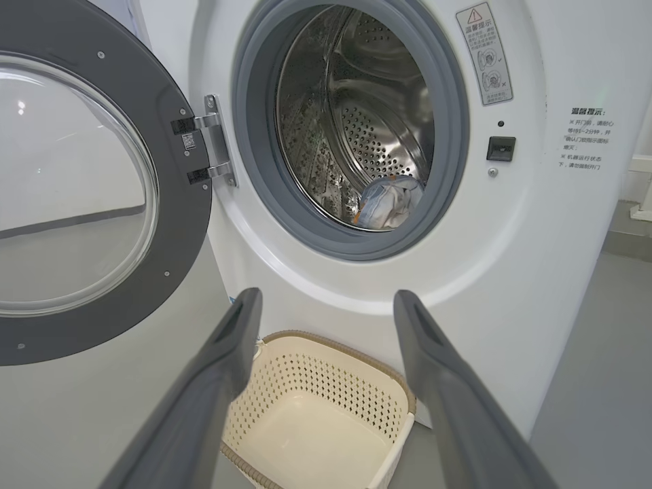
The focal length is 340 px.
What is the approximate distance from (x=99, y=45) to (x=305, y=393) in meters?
0.617

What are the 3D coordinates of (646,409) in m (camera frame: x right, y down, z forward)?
(0.541, 0.279, 0.538)

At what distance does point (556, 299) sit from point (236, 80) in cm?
46.0

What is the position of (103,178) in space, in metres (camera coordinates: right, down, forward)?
(-0.284, -0.084, 0.412)

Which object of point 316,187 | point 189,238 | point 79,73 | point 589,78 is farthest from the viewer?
point 316,187

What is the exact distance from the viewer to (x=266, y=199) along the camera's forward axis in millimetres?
524

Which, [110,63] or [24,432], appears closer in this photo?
[110,63]

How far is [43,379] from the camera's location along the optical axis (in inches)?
28.68

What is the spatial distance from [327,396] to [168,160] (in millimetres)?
476

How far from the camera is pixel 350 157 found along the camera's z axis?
0.700m

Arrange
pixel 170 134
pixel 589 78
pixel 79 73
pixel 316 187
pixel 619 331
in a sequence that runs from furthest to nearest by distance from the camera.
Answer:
pixel 619 331 > pixel 316 187 > pixel 170 134 > pixel 79 73 > pixel 589 78

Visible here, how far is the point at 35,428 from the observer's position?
0.615m

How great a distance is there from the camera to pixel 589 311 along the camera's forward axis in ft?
2.435

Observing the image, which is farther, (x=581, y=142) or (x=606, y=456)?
(x=606, y=456)

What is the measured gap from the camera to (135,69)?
39.7cm

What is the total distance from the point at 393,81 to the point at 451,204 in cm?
37.0

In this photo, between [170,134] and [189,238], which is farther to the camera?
[189,238]

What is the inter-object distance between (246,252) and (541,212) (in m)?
0.454

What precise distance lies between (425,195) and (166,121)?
35.3cm

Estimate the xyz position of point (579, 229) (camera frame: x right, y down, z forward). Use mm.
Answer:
(222, -13, 287)

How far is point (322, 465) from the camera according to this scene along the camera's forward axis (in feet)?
1.704

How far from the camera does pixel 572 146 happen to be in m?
0.264

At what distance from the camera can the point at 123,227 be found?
1.461ft
